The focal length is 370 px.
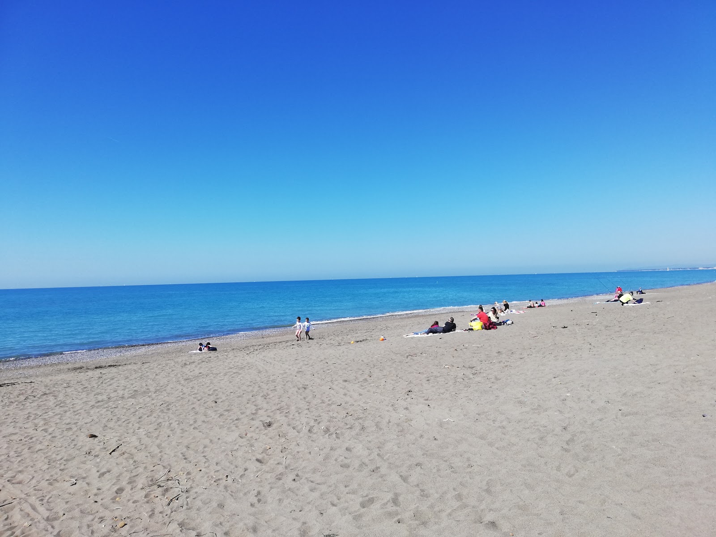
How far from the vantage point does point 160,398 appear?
1016cm

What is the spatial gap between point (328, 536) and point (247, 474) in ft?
6.67

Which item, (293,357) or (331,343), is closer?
(293,357)

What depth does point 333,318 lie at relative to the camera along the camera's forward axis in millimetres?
38469

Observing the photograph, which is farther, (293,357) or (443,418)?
(293,357)

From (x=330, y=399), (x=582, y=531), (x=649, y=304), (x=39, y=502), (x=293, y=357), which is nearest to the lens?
(x=582, y=531)

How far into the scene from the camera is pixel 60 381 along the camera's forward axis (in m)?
13.9

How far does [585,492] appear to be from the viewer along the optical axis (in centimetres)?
436

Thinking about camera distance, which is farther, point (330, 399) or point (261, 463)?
point (330, 399)

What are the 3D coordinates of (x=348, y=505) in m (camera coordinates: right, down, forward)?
(-0.12, 3.00, 4.63)

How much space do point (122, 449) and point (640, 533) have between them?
7902mm

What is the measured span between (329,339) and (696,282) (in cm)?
9093

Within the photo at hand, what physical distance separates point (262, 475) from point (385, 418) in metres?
2.71

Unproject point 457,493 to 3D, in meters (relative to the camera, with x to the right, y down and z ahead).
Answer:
(1.26, 2.85, 4.62)

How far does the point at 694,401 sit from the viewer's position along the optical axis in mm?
6504

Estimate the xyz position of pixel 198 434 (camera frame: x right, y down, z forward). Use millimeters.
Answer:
(-3171, 3305, 7281)

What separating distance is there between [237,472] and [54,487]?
2.81 meters

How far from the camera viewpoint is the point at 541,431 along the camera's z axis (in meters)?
6.04

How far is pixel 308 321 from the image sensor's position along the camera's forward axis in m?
22.3

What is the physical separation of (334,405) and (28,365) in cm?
2003

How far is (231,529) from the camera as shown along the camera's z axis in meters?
4.38

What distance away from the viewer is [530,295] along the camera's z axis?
65375mm

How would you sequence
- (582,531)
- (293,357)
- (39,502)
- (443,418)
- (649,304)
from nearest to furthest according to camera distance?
(582,531)
(39,502)
(443,418)
(293,357)
(649,304)
